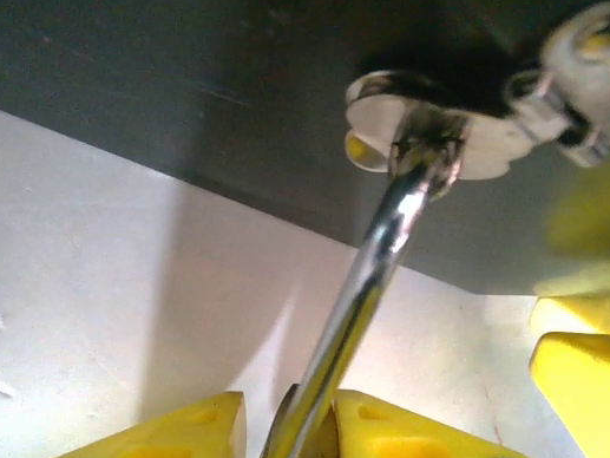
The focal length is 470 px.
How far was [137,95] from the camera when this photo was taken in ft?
0.21

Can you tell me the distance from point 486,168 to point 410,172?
0.59 inches

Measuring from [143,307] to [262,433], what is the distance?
0.135ft

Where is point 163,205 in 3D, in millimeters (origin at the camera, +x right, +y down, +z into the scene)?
(-29, -5, 94)

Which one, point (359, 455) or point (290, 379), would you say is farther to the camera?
point (290, 379)

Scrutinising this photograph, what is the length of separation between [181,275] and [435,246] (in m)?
0.06

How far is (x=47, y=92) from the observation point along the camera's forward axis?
6.8 centimetres

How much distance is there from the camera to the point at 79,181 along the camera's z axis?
8.3 cm

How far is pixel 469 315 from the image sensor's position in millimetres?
164

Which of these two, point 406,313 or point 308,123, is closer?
point 308,123

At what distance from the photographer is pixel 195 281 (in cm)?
9.7

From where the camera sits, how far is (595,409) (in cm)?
12.0

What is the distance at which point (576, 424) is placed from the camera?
0.410 feet

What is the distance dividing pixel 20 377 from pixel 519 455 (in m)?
0.08

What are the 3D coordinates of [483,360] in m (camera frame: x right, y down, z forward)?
(0.063, 0.047, 0.167)

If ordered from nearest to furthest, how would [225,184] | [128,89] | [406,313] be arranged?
[128,89] → [225,184] → [406,313]

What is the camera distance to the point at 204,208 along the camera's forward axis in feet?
0.33

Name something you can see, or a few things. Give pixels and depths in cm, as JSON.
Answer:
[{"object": "padlock", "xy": [360, 148], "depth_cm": 6.6}, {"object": "key", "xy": [366, 292], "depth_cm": 5.9}]
